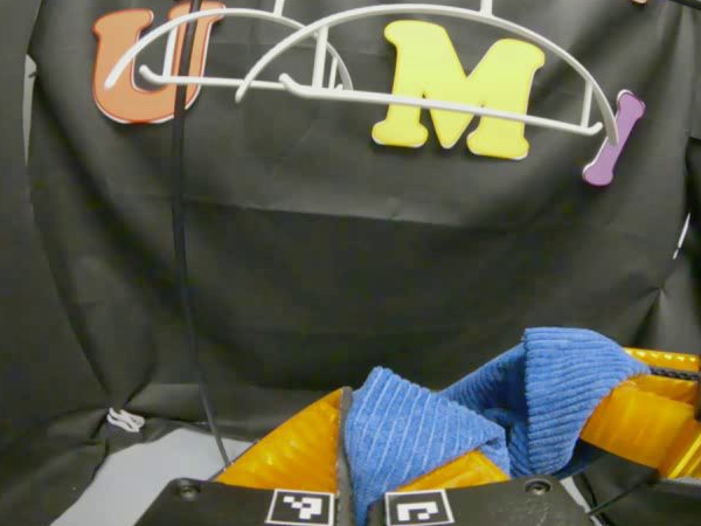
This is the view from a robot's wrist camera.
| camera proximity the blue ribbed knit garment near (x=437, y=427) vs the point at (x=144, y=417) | the blue ribbed knit garment near (x=437, y=427) |
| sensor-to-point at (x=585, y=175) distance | 688mm |
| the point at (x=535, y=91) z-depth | 595mm |
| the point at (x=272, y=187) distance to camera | 689mm |
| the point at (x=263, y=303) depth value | 817mm |
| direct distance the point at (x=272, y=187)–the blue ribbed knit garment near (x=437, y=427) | 646mm |
